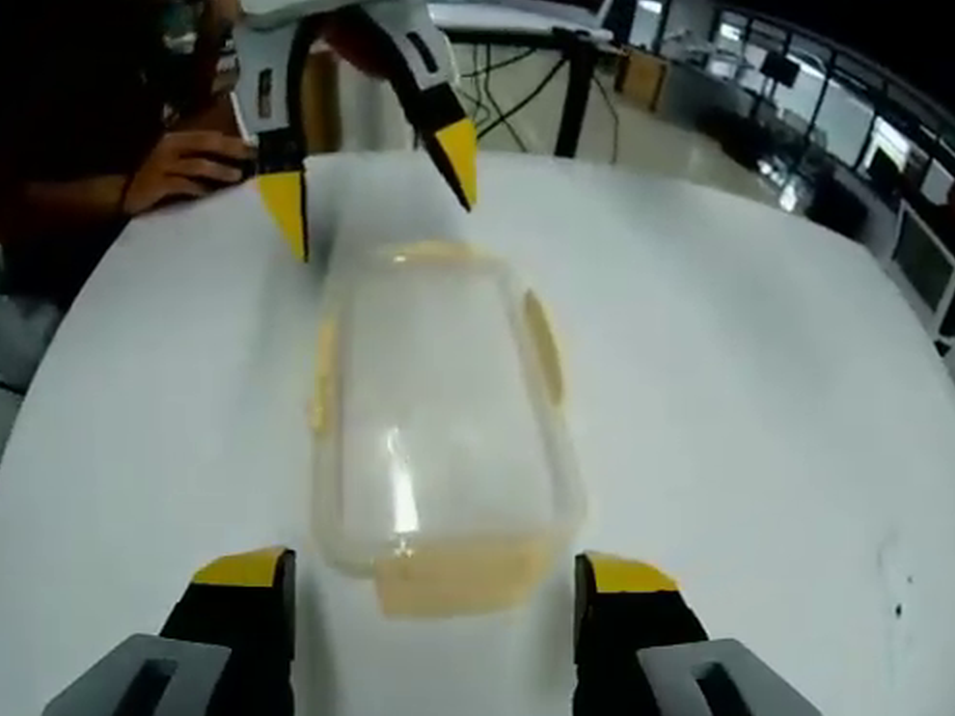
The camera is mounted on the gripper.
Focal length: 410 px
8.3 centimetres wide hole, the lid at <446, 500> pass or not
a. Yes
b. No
b
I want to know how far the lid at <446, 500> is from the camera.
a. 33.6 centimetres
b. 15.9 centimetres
b
